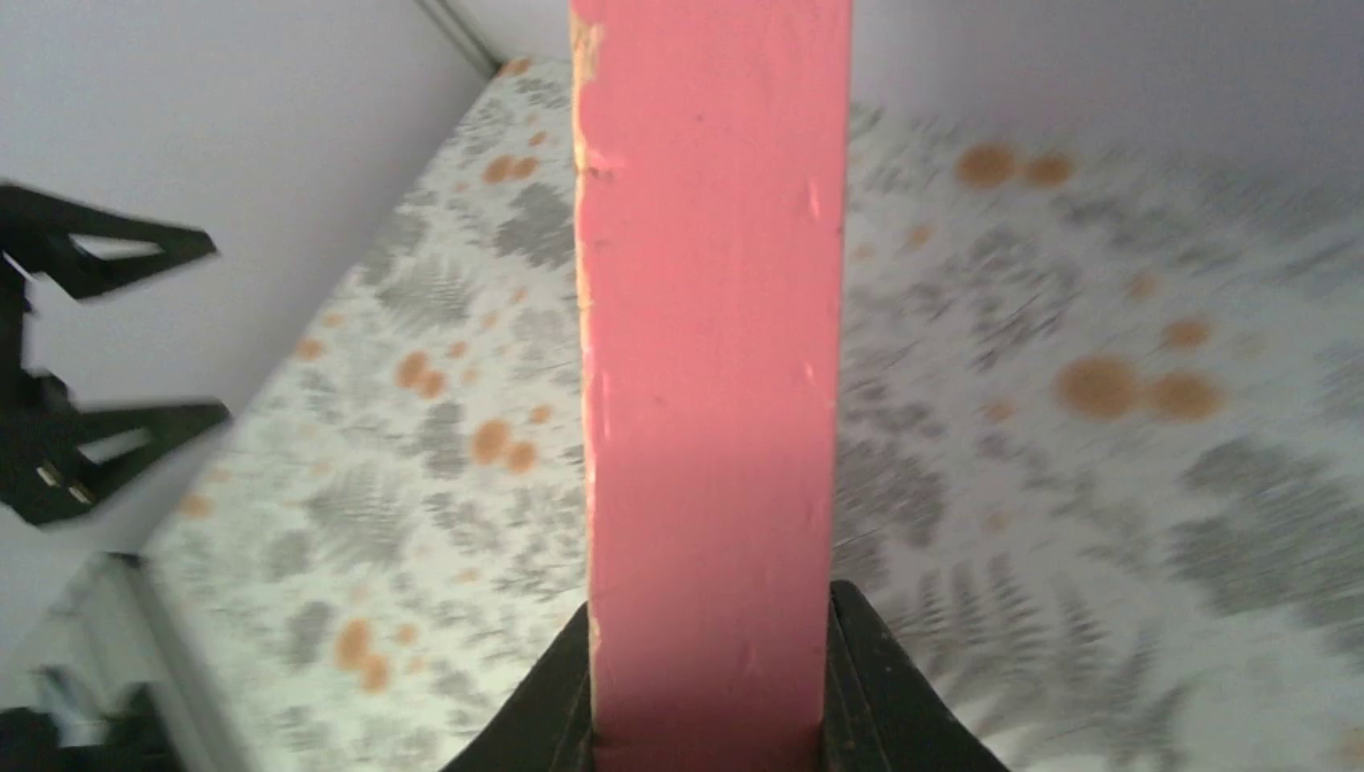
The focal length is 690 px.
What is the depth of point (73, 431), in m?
0.267
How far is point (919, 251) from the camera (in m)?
0.472
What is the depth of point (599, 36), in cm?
6.9
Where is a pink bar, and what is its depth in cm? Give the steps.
Location: (708, 76)
Edge pixels: (584, 385), (835, 385)
Apparent size = 835 − 584 = 251 px
True size ≈ 2.7 cm
Depth = focal length × true size / apparent size = 690 × 2.7 / 251 = 7.4 cm
